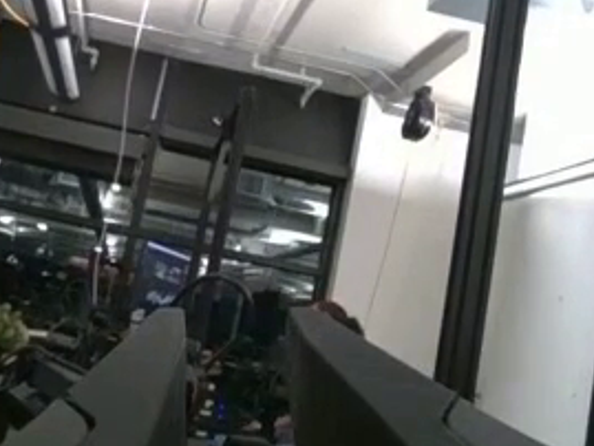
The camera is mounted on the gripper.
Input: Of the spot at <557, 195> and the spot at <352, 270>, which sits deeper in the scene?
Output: the spot at <352, 270>
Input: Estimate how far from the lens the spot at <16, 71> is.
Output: 4.37 m
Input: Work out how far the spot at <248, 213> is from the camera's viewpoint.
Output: 4.74 m
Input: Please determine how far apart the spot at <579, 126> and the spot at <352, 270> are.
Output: 1.48 m
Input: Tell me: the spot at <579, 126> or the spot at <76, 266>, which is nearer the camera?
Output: the spot at <579, 126>
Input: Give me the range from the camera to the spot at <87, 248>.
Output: 4.39 m
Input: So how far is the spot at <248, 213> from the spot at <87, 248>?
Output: 1.08 m
